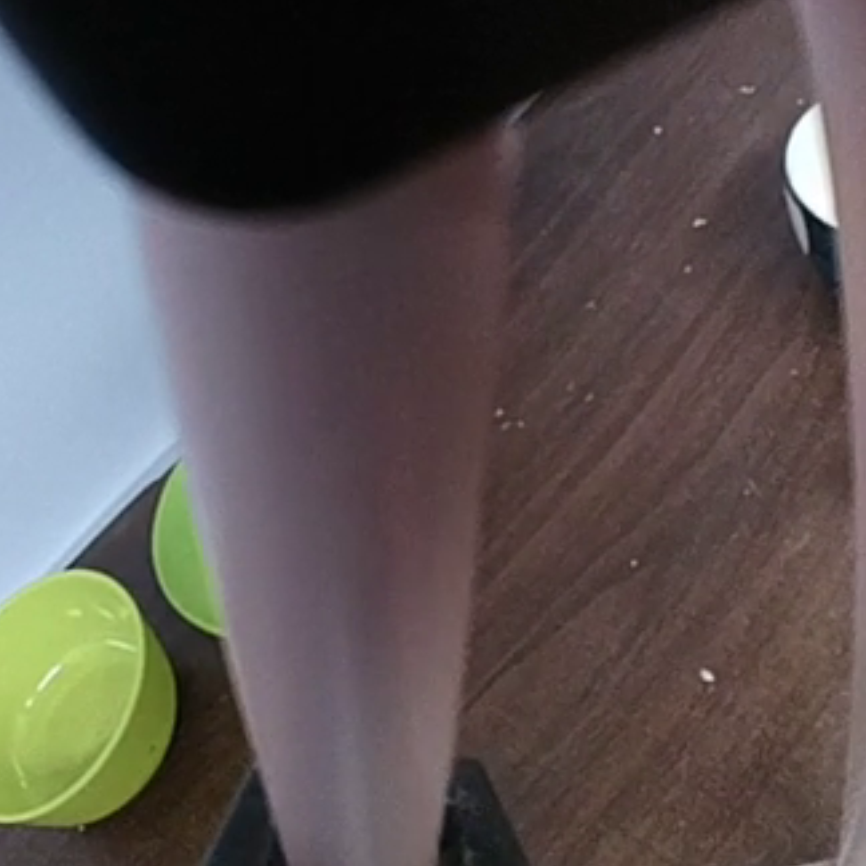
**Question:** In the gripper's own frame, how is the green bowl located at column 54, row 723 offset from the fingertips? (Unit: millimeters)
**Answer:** left by 136, then down by 216, then forward by 192

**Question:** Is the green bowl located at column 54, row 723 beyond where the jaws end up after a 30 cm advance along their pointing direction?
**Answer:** No.

